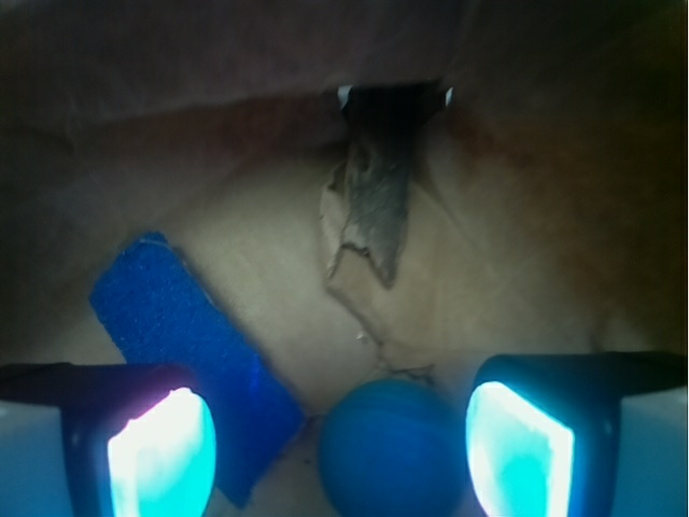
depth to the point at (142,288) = 95 mm
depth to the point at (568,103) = 81 mm
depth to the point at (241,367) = 95 mm
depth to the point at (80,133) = 81 mm
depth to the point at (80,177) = 93 mm
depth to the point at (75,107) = 70 mm
